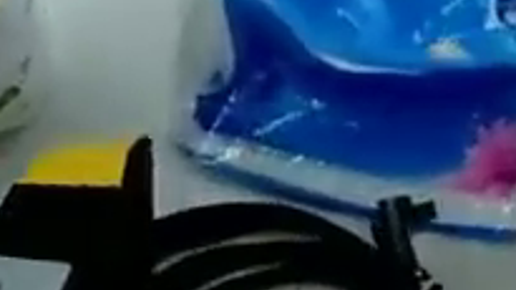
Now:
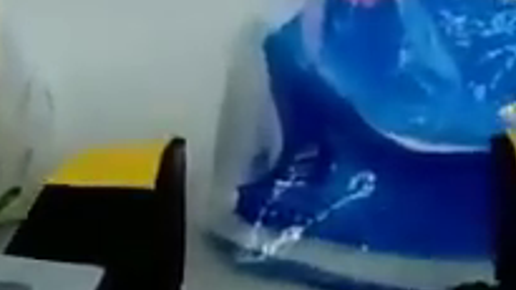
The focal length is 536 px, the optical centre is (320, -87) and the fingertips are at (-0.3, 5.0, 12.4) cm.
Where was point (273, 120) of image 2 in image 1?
[227, 45]
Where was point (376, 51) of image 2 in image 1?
out of view
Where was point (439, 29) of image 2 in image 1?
out of view
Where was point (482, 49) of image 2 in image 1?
out of view
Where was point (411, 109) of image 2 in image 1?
[347, 40]
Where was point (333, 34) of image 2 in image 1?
out of view
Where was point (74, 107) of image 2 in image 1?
[66, 23]
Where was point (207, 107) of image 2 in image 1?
[175, 34]
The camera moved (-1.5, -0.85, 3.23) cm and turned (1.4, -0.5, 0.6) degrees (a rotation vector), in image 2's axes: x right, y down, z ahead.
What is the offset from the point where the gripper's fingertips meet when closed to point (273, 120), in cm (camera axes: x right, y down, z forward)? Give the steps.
Same point in image 1: (227, 45)
Lens distortion: too large to triangulate
Estimated depth ≈ 13.5 cm
Right of the camera ≈ -1.3 cm
Down from the camera ≈ 5.5 cm
From the fingertips = (right, down, depth) - fingertips = (-1.3, 5.5, 13.5) - (-0.3, 5.0, 12.4) = (-1.0, 0.5, 1.1) cm
Between the fingers? maybe
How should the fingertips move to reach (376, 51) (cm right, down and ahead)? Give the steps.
Same point in image 1: out of view, so can't triangulate
Estimated depth ≈ 16.0 cm
Right of the camera = (x - centre x) · depth / focal length = (376 - 320) · 16.0 / 536 = 1.7 cm
Down from the camera = (y - centre y) · depth / focal length = (51 - (-87)) · 16.0 / 536 = 4.1 cm
From the fingertips = (right, down, depth) - fingertips = (1.7, 4.1, 16.0) - (-0.3, 5.0, 12.4) = (2.0, -0.9, 3.6) cm
Between the fingers? no
